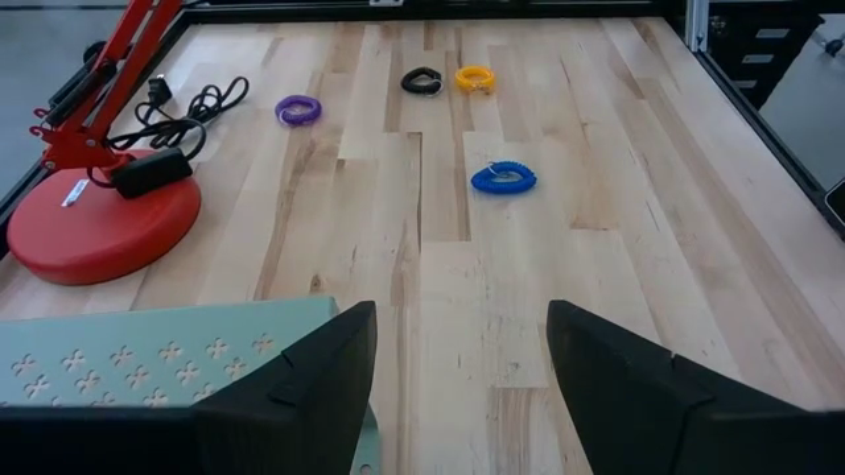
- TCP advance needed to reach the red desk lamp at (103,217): 24.8 cm.
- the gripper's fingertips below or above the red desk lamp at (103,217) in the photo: Below.
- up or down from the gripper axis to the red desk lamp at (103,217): Down.
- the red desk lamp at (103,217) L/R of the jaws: Left.
